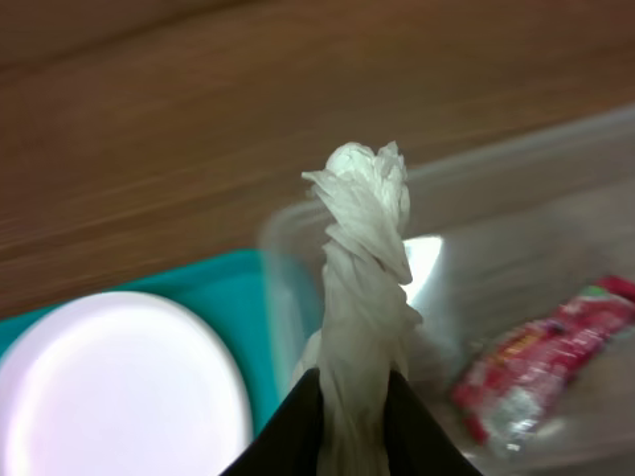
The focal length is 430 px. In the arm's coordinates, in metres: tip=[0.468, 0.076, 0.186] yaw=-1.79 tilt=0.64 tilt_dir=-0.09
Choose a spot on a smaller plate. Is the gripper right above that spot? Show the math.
Smaller plate: pixel (113, 398)
Where the gripper would land: (351, 393)
Offset right in the image ≈ -0.183 m
Offset up in the image ≈ -0.036 m
Image right, in the arm's axes = (cos(yaw), sin(yaw)) = (cos(-1.79), sin(-1.79)) = (-0.217, -0.976)
Image up, in the arm's axes = (-sin(yaw), cos(yaw)) = (0.976, -0.217)
Move = offset right × image right + offset up × image up = -0.183 × (-0.217, -0.976) + (-0.036) × (0.976, -0.217) = (0.005, 0.186) m
Target = tip + move = (0.468, 0.076) + (0.005, 0.186) = (0.473, 0.262) m
Length of the move = √(0.005² + 0.186²) = 0.186 m
Lined up (within 0.02 m)? 0.186 ≥ 0.02, so no
